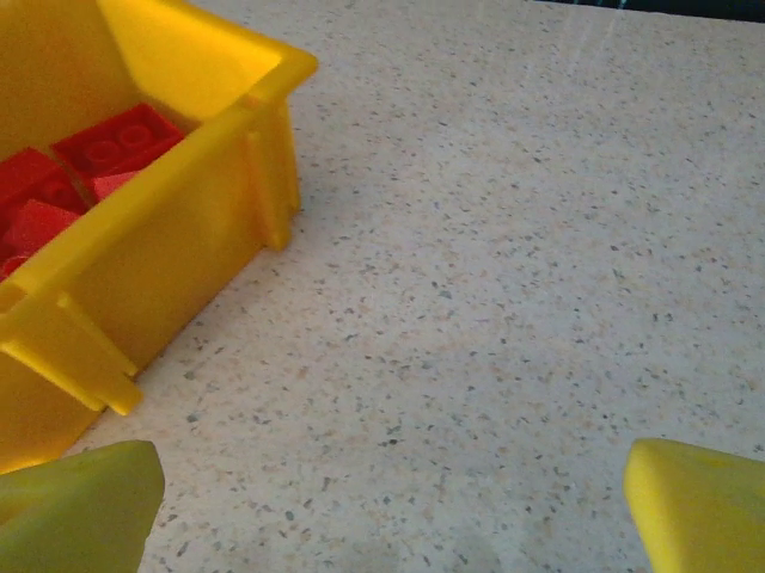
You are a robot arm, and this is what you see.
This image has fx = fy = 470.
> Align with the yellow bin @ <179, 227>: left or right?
left
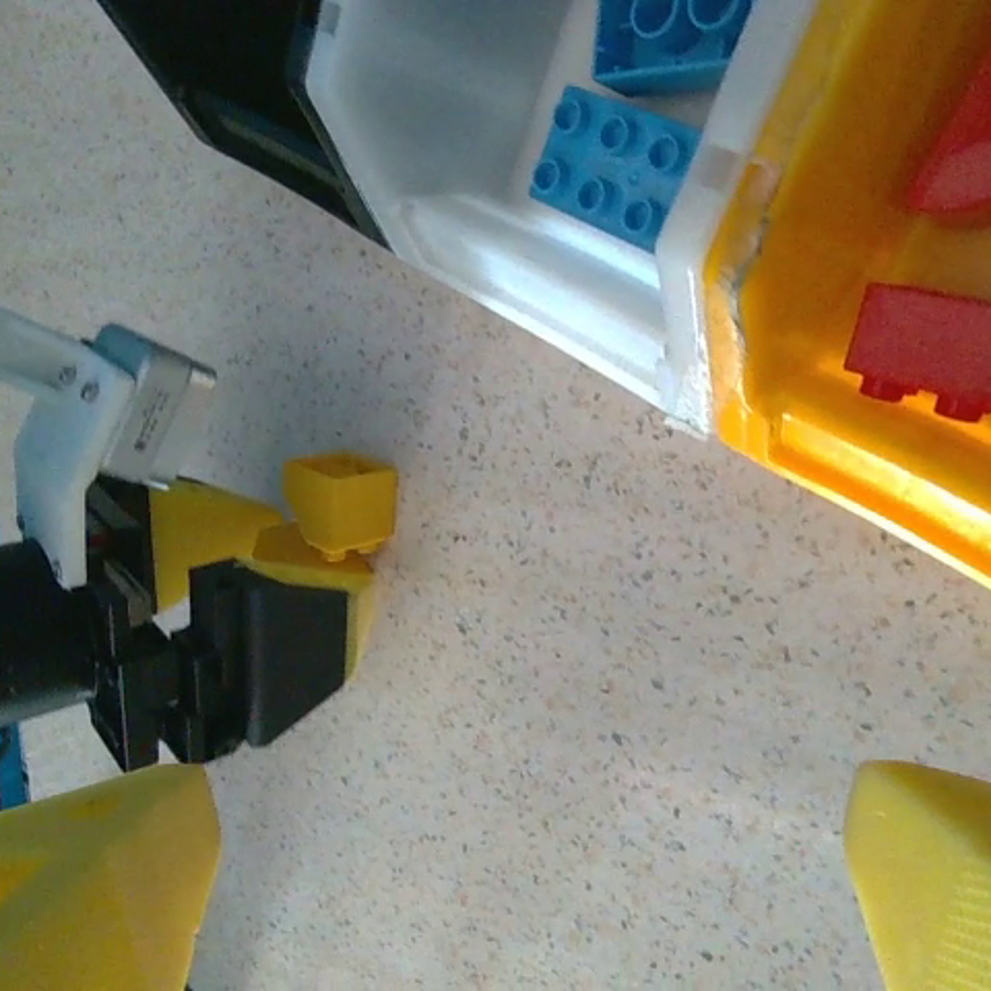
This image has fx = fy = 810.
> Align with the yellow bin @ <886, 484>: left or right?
right
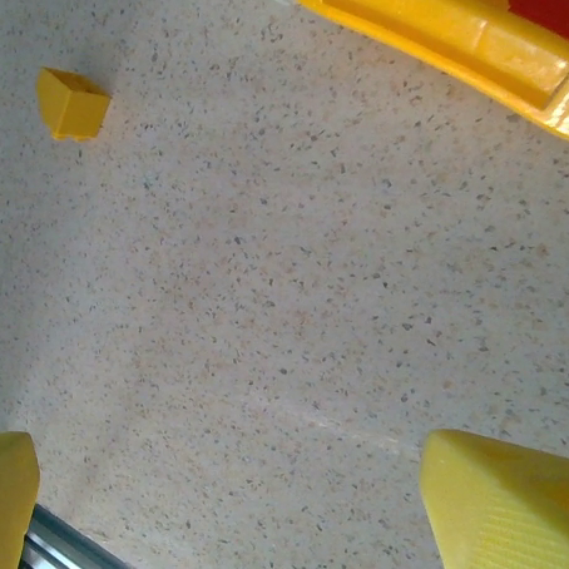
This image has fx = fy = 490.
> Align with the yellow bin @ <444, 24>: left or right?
right
